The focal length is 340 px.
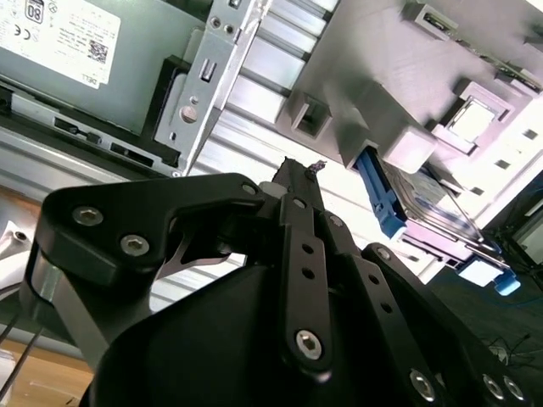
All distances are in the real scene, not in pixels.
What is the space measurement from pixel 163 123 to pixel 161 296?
0.385 m

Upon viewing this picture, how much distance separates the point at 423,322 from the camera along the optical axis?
9.8 centimetres

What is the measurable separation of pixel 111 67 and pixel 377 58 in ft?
0.788

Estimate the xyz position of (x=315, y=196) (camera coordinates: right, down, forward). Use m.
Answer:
(0.019, -0.002, 0.140)

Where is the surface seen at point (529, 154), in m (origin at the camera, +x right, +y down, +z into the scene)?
(0.289, -0.052, 0.369)

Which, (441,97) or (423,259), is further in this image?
(423,259)

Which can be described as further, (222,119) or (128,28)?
(222,119)

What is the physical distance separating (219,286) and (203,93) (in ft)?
0.422

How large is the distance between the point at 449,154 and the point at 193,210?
0.347 metres

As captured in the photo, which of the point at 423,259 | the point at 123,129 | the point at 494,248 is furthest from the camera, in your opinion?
the point at 423,259

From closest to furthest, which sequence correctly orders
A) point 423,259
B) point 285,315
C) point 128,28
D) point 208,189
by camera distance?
point 285,315 → point 208,189 → point 128,28 → point 423,259

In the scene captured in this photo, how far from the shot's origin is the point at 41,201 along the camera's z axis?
42.5cm

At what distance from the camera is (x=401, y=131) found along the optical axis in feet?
0.705

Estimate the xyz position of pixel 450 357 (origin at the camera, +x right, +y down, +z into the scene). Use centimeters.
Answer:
(4.7, 4.1, 8.6)

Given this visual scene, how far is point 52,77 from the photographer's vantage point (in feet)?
0.622

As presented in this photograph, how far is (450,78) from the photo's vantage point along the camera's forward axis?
32.2 cm

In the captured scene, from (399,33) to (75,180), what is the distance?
394 mm

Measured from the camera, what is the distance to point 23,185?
41.4 cm

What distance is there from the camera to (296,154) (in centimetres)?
38.0

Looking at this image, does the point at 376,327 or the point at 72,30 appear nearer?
the point at 376,327

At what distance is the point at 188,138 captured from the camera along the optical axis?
0.629ft

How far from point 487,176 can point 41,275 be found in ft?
1.431

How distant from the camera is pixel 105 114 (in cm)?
20.0
